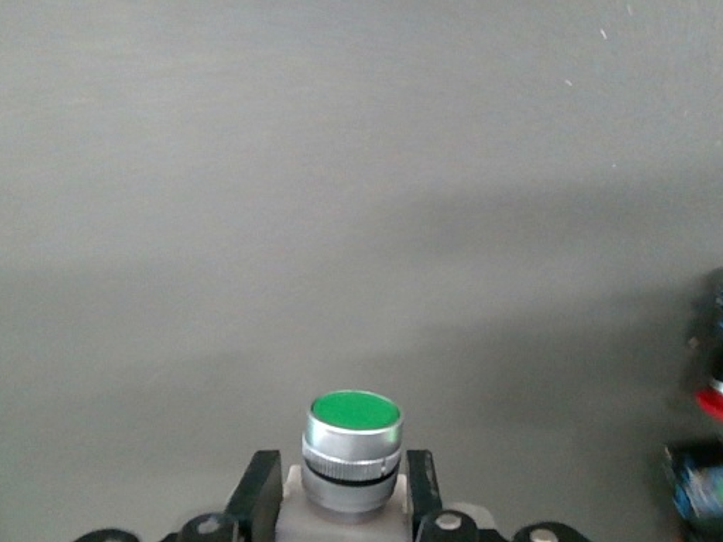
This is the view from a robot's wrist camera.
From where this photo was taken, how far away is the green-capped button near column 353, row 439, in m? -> about 0.14 m
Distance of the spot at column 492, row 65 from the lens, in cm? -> about 26 cm
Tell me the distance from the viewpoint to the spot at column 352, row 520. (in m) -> about 0.14 m
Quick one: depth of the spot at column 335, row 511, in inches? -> about 6 in
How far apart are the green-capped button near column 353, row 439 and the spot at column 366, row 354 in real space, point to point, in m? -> about 0.16 m
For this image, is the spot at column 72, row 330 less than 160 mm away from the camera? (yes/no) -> no
